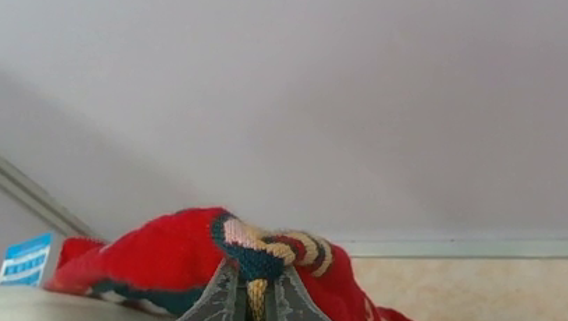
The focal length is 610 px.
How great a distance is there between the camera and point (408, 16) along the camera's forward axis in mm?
501

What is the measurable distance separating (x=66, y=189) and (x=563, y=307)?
27.90 inches

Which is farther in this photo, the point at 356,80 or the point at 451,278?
the point at 451,278

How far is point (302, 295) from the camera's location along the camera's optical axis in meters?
0.112

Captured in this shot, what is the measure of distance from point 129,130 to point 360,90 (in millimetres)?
315

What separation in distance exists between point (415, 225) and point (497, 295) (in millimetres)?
130

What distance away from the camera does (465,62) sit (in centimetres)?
52.5

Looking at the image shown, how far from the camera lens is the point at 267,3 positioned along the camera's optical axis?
0.528 meters

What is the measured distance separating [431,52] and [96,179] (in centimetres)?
55.0

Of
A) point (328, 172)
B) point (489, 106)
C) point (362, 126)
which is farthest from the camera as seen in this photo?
point (328, 172)

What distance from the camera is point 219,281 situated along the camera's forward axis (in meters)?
0.120

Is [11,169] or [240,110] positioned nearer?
[240,110]

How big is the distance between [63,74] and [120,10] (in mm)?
154

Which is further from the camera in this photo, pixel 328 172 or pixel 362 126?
pixel 328 172

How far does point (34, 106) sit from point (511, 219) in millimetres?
598

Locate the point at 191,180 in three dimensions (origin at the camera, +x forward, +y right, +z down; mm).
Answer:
(808, -124, 27)

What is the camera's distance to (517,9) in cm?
47.0

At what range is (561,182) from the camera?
0.618m

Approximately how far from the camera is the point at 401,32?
517 millimetres

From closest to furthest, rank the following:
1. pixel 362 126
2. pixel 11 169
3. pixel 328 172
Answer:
pixel 362 126 < pixel 328 172 < pixel 11 169

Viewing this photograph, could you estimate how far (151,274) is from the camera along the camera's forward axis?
0.164 metres

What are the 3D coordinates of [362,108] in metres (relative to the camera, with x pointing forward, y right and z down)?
(0.605, 0.078, -0.052)

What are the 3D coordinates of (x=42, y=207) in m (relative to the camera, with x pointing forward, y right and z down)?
(0.967, -0.391, 0.076)
